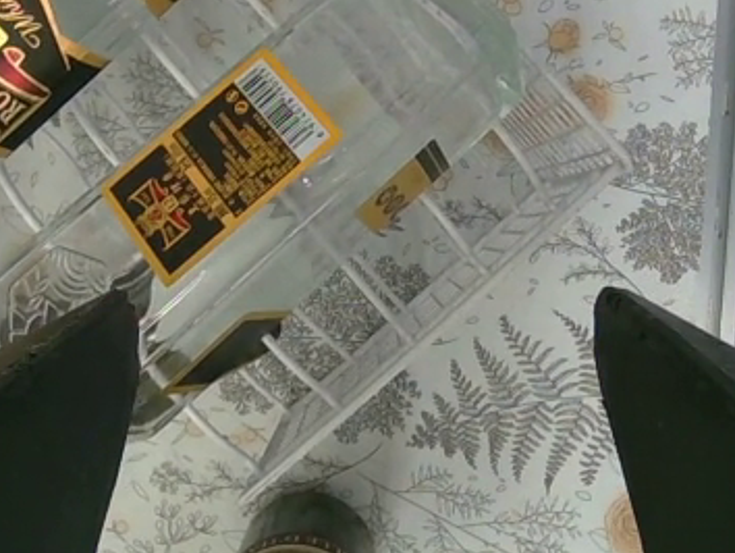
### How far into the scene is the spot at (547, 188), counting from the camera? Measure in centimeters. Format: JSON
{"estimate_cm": 45.5}

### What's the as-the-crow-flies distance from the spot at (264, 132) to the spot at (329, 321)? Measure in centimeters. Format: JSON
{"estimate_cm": 21.8}

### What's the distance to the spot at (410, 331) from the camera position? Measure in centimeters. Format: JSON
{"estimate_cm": 45.6}

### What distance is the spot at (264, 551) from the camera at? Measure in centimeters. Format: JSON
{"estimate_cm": 38.1}

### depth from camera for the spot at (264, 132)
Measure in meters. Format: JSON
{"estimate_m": 0.257}

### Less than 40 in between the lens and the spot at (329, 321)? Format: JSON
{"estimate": true}

